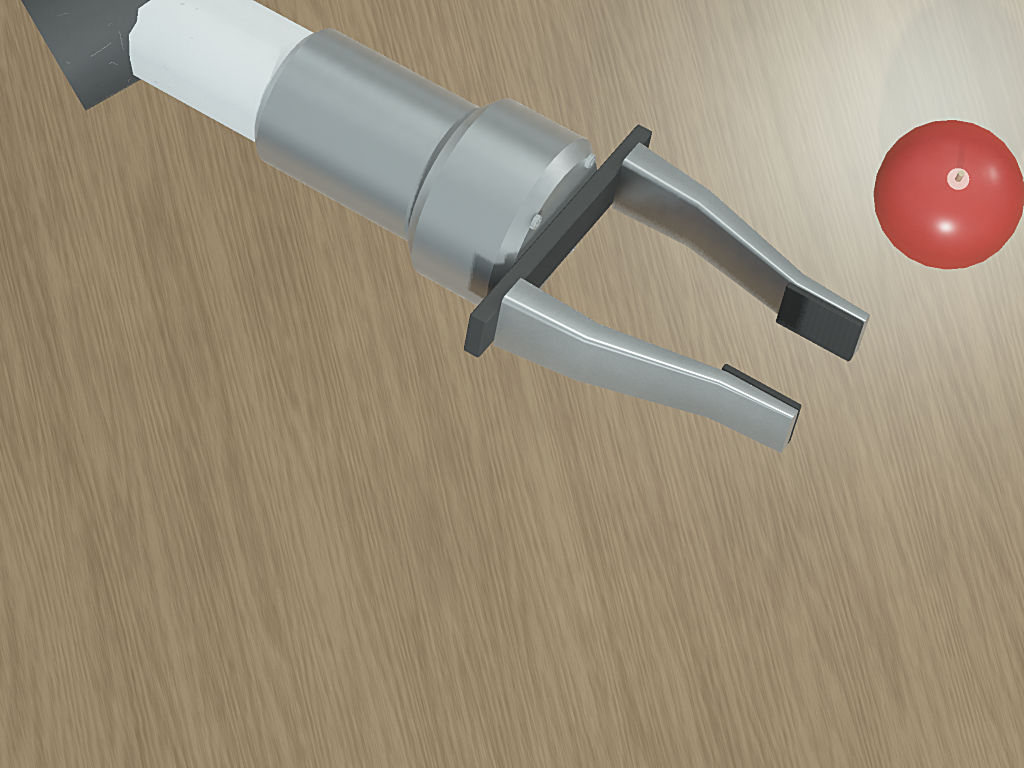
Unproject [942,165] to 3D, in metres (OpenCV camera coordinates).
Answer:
(0.172, -0.087, 1.218)

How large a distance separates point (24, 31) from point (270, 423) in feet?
0.65

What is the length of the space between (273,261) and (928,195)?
0.27m

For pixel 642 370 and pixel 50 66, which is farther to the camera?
pixel 50 66

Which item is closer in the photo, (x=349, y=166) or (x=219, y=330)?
(x=349, y=166)

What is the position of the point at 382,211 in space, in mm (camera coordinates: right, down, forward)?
(-42, -56, 987)

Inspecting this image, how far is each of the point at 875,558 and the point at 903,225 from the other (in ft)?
0.45

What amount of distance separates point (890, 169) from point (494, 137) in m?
0.31

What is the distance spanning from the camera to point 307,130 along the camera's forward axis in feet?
3.23

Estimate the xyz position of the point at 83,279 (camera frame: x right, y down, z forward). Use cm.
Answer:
(-17.9, -4.4, 127.1)

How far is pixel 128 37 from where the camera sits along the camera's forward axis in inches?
39.73

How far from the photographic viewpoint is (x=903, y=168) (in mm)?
1225

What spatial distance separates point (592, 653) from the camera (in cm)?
124.4

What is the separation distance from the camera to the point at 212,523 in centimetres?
125.4

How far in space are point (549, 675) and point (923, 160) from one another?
25.7 cm

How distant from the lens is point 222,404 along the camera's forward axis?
4.140ft

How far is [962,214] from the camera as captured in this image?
47.88 inches

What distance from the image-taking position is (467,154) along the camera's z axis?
965 mm

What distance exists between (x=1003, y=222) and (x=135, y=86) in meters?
0.37

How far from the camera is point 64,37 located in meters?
1.00
